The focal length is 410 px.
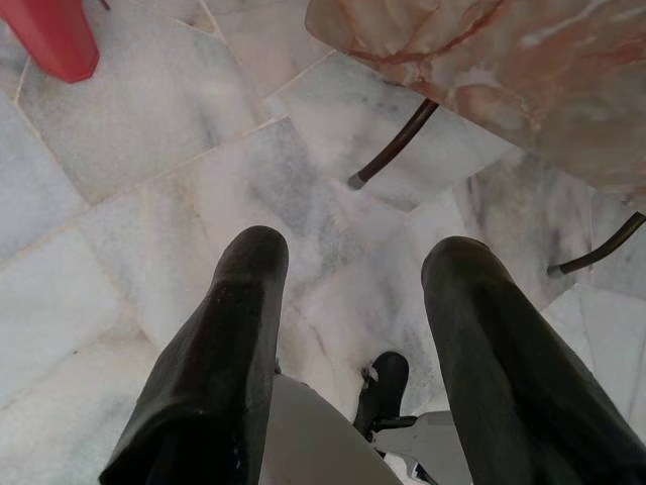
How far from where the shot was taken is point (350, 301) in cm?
69.7

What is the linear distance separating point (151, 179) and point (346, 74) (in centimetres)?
38.2

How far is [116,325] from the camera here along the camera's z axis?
0.586m

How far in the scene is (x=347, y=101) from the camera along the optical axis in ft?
2.367

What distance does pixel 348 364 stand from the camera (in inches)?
26.99

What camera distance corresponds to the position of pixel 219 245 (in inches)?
25.08

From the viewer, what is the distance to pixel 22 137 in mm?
565

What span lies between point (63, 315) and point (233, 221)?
0.894ft

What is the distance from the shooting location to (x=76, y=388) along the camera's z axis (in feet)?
1.856

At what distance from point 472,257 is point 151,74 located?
2.192 ft

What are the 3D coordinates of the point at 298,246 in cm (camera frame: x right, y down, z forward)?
(-4.6, 0.4, 67.6)

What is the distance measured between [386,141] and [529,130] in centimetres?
29.5

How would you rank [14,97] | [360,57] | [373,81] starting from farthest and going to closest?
[373,81] → [14,97] → [360,57]

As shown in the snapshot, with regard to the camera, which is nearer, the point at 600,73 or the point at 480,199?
the point at 600,73

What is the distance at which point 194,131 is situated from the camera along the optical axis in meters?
0.637

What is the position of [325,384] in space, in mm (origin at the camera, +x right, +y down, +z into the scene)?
(-1, 232, 670)

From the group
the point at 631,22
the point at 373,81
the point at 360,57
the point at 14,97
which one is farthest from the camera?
the point at 373,81

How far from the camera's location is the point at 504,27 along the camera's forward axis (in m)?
0.358

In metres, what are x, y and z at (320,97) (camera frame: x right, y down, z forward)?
(-0.010, -0.255, 0.706)

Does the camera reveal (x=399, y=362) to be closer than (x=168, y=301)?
No

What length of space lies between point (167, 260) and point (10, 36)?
14.84 inches

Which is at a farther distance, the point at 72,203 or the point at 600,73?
the point at 72,203

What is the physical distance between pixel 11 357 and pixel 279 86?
22.06 inches
